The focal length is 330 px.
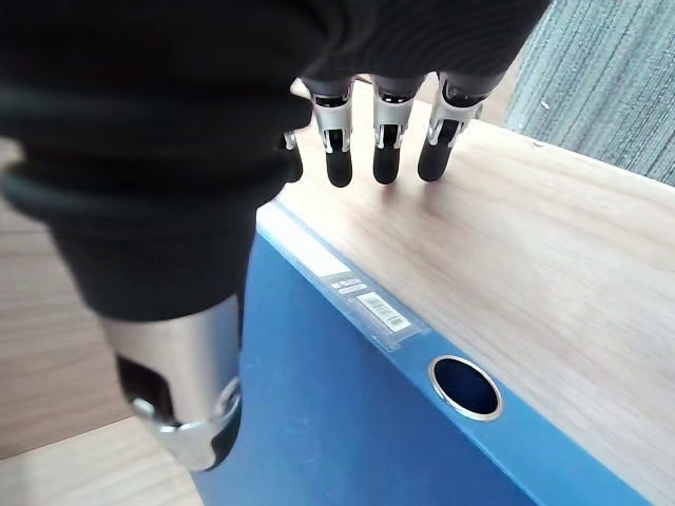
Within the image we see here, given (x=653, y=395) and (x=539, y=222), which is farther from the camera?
(x=539, y=222)

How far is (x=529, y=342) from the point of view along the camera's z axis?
105mm

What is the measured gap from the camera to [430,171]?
0.159 meters

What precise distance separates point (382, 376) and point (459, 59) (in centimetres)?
8.3

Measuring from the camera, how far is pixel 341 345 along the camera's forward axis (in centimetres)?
11.2

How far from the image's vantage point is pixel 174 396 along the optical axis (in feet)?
0.231

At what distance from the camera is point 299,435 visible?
0.152 m

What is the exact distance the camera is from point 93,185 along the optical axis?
4.9 centimetres

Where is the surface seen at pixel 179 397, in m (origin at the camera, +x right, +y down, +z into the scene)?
(-0.030, 0.027, 0.071)

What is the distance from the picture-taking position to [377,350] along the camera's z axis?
9.8cm

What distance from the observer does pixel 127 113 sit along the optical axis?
0.044 m

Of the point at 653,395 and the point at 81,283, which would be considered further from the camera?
the point at 653,395

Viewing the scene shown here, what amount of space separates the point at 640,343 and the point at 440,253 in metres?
0.066

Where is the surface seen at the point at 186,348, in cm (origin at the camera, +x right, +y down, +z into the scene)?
(-2.7, 1.6, 6.7)

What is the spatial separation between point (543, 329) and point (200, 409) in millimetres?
104

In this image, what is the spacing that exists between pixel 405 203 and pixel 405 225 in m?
0.016

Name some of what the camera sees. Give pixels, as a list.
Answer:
- white label (386, 312)
- blue folder (348, 423)

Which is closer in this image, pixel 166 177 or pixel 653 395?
pixel 166 177
